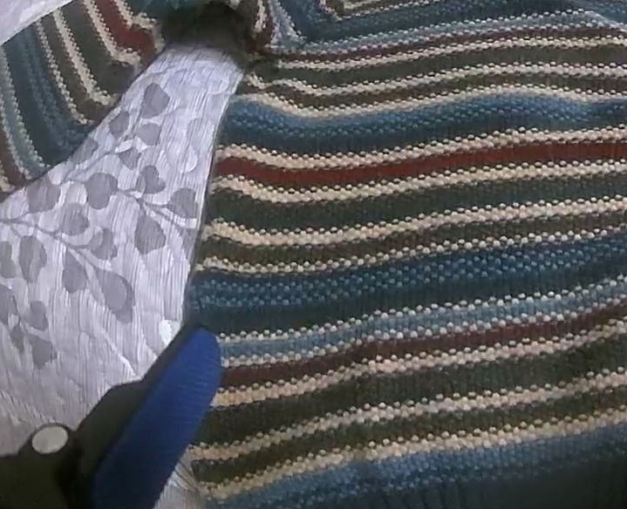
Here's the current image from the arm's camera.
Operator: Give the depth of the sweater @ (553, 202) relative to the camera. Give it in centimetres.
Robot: 25.8
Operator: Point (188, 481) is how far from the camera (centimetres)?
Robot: 26.1
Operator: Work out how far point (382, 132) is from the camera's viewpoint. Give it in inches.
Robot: 12.1
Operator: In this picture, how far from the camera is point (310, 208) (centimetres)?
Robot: 29.5
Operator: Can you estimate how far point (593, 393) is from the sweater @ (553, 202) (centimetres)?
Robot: 10.3
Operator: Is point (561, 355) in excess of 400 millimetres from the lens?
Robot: No
